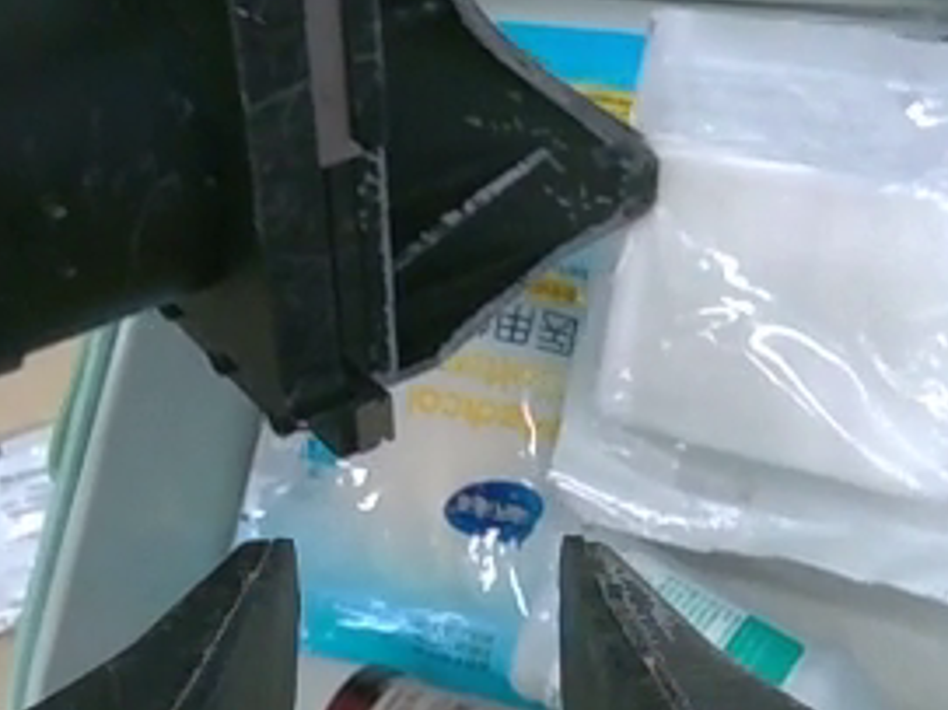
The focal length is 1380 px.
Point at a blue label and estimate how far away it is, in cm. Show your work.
Position in the image: (501, 508)
Endpoints: (450, 501), (536, 518)
Apparent size = sqrt((536 - 450)^2 + (518 - 501)^2) = 88 px
Real size: about 2.2 cm
Distance from the camera = focal length * real size / apparent size = 1380 * 2.2 / 88 = 34.5 cm
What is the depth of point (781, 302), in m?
0.270
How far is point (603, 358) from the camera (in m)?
0.289
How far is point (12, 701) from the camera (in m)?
0.310
